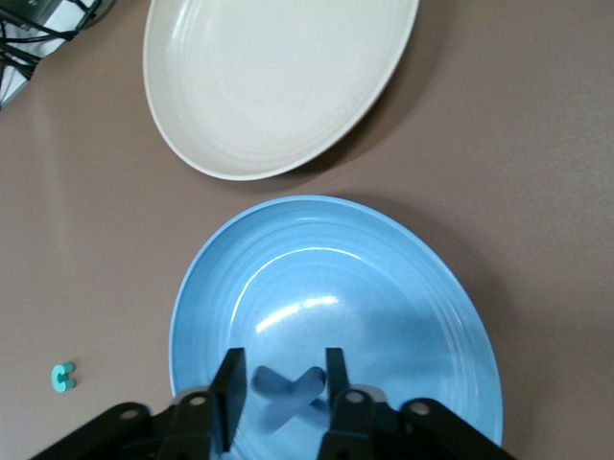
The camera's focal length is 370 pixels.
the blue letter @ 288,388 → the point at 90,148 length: 319mm
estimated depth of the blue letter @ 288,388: 142mm
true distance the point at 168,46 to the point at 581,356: 326mm
